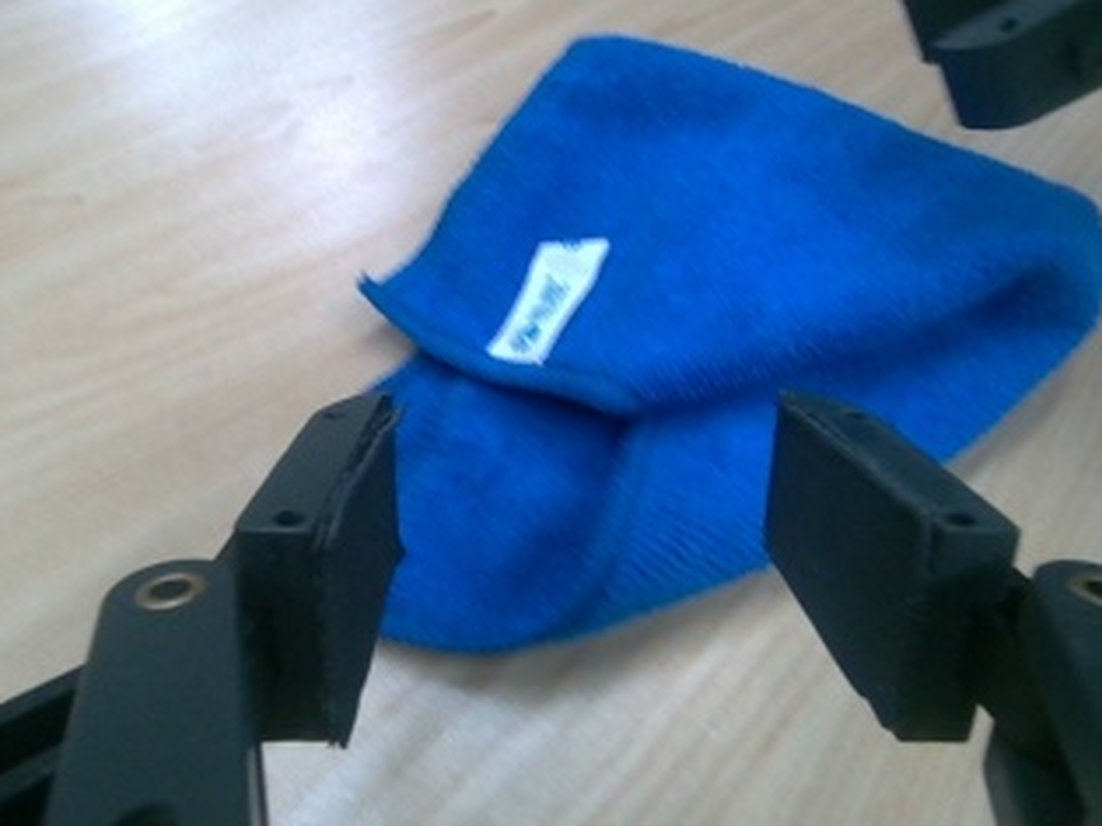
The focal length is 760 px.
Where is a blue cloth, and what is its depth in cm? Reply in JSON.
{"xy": [582, 502], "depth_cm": 15.4}
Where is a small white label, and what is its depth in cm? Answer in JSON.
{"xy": [568, 260], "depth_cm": 18.4}
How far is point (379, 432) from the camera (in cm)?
9.3
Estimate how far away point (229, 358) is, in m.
0.189
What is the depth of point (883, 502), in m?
0.075
